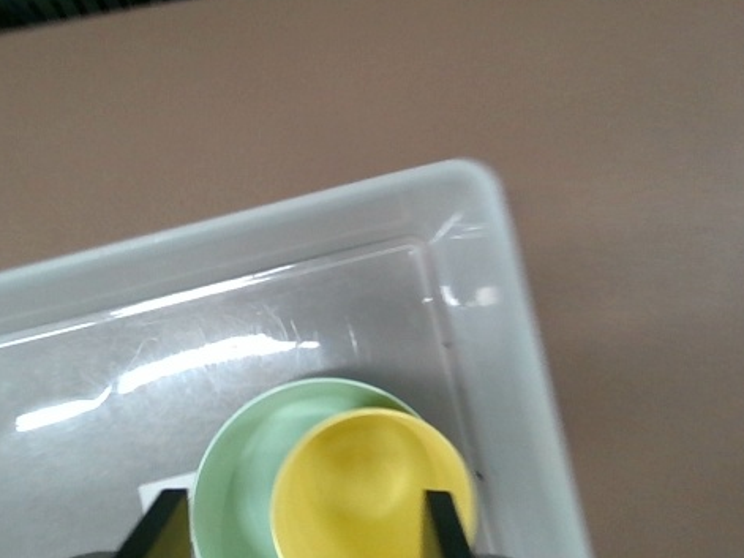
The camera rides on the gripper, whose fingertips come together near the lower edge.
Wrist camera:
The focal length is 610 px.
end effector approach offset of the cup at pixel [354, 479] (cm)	11
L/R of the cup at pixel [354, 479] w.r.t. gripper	right
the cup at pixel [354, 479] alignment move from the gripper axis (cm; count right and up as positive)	2, -2
